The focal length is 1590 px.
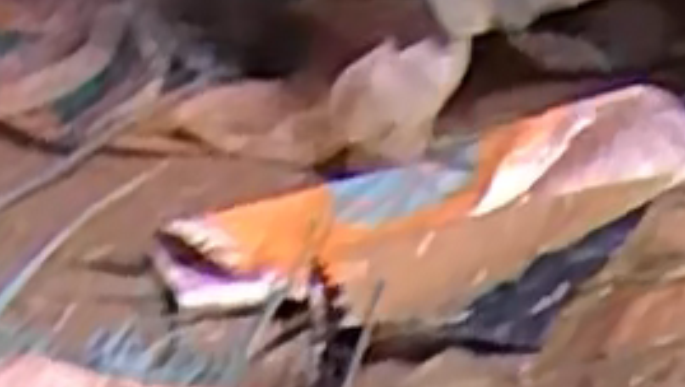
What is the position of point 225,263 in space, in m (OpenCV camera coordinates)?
(-0.113, 0.068, 1.536)

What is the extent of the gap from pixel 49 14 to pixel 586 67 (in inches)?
28.63

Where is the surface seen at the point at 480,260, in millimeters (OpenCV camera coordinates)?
(94, 46, 1104)

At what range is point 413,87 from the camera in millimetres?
2056

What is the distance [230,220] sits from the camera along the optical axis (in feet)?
5.304

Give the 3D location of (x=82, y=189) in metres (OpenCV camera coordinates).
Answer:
(-0.292, -0.004, 1.770)

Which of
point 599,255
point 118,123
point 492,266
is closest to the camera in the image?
point 599,255

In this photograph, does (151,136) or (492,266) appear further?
(151,136)

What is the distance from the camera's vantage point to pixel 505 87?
2188mm

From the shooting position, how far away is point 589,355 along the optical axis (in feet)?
2.838

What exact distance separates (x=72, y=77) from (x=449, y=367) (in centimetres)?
114.4

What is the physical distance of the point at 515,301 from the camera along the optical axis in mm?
971

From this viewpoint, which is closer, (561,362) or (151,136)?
(561,362)

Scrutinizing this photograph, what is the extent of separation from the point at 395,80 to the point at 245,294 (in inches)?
26.50

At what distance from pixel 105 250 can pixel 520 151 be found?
1.387ft

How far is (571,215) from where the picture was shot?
1113 millimetres

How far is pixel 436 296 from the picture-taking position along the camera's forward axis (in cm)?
110.6

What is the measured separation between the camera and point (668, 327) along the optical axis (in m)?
0.853

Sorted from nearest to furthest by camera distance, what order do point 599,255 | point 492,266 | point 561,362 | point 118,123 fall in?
point 561,362
point 599,255
point 492,266
point 118,123

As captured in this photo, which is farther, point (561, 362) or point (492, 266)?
point (492, 266)

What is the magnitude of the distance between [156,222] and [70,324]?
16.5 centimetres

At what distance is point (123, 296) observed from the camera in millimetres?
1518

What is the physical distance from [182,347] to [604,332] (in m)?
0.555
